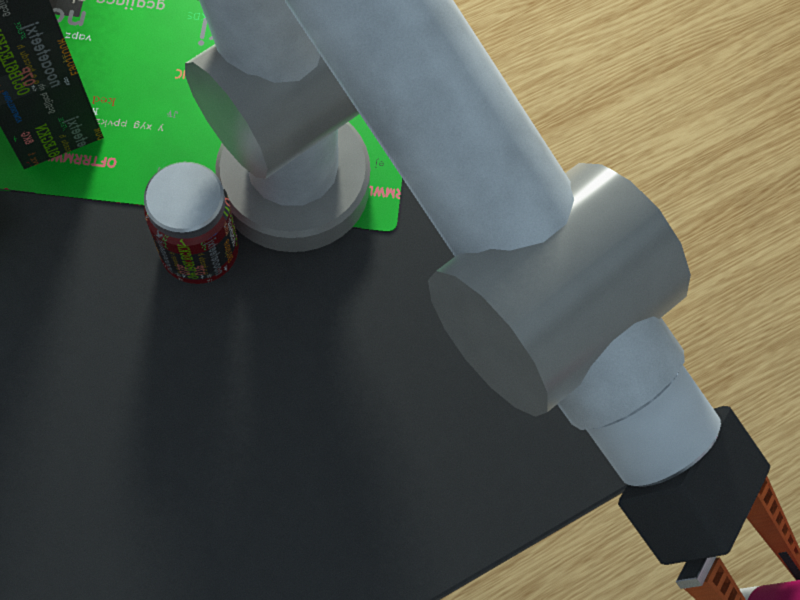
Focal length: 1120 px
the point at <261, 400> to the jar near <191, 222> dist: 6.0 inches
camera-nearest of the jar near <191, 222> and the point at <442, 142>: the point at <442, 142>
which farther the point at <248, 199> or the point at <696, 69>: the point at <696, 69>
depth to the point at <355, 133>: 36.9 inches
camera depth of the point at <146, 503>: 33.5 inches
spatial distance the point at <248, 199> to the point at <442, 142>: 14.4 inches
